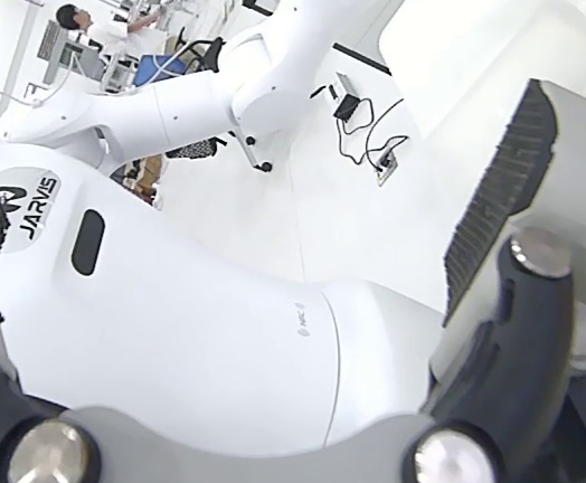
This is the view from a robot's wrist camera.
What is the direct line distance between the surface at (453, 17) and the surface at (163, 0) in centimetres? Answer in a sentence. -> distance from the surface at (453, 17) to the surface at (163, 0) is roughly 334.0 cm
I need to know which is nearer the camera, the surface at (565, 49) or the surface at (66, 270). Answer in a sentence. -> Looking at the surface at (565, 49) and the surface at (66, 270), the camera sits closer to the surface at (66, 270).
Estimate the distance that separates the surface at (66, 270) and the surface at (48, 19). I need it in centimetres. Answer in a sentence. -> Measured in 3D, the distance from the surface at (66, 270) to the surface at (48, 19) is 560.9 cm.
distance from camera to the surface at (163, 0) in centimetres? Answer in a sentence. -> The depth of the surface at (163, 0) is 355.1 cm.
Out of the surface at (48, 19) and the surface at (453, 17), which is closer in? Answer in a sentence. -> Comparing the surface at (48, 19) and the surface at (453, 17), the smaller distance from the camera belongs to the surface at (453, 17).
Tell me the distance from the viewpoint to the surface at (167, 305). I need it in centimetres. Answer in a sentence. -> In camera coordinates, the surface at (167, 305) has a depth of 48.1 cm.
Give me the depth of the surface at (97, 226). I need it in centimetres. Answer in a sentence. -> The surface at (97, 226) lies at roughly 47.1 cm from the camera.
